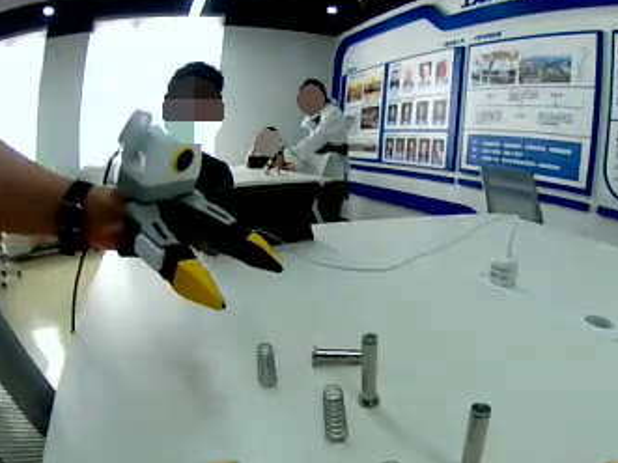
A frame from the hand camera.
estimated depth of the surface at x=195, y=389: 30.7cm.
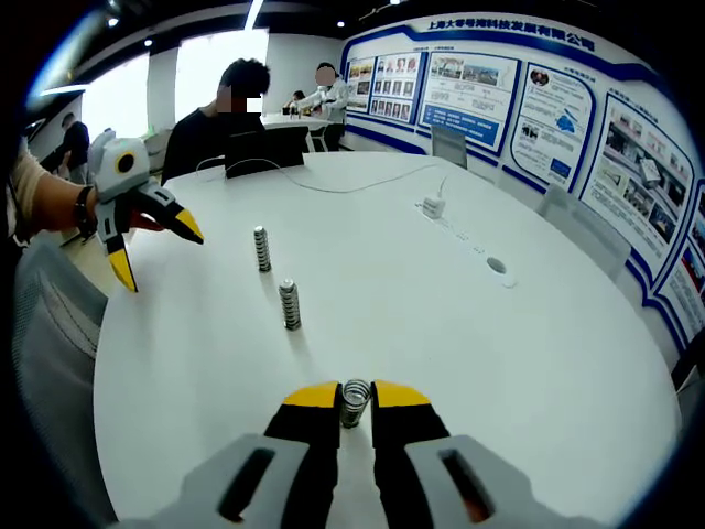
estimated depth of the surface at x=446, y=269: 31.6cm.
